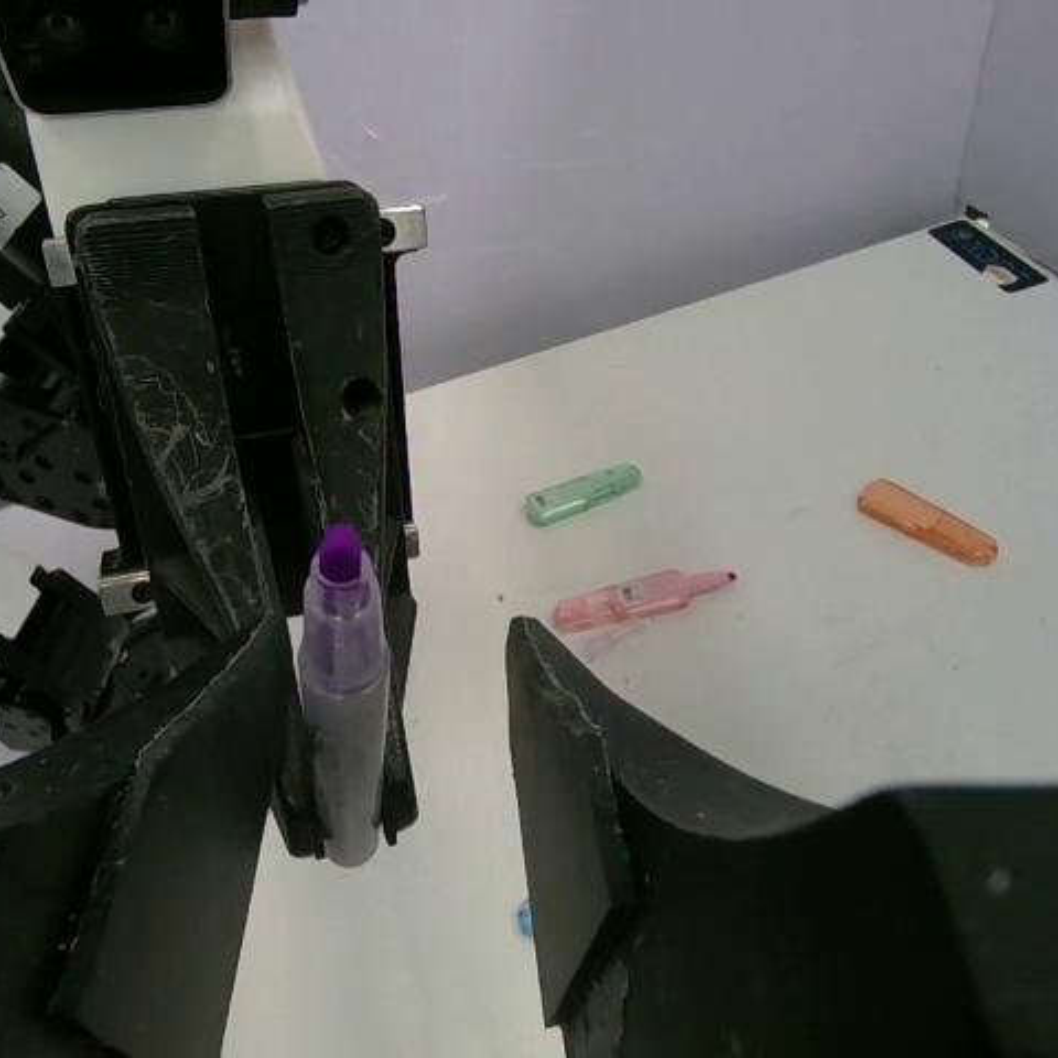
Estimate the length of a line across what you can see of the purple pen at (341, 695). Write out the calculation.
Physical size ≈ 1.0 cm
Edges: (303, 695), (386, 695)
Size in pixels = 386 − 303 = 83 px
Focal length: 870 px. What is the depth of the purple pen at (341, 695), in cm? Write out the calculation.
Depth = focal length × physical size ÷ size in pixels = 870 × 1.0 ÷ 83 = 10.5 cm
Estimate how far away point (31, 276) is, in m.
0.248
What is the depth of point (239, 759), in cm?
11.2
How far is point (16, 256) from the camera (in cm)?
23.9
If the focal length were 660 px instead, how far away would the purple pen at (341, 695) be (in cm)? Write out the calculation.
Depth = focal length × physical size ÷ size in pixels = 660 × 1.0 ÷ 83 = 8.0 cm
